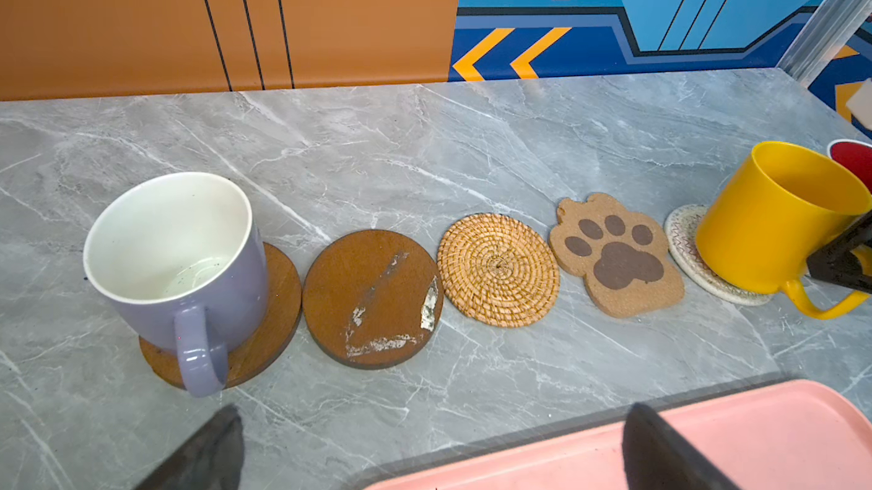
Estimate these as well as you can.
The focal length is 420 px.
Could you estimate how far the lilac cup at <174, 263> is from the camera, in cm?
approx. 29.7 centimetres
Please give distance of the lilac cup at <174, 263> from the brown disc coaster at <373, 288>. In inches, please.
approx. 5.6 inches
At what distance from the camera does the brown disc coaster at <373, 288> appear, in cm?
approx. 32.6 centimetres
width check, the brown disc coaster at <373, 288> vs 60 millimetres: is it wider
yes
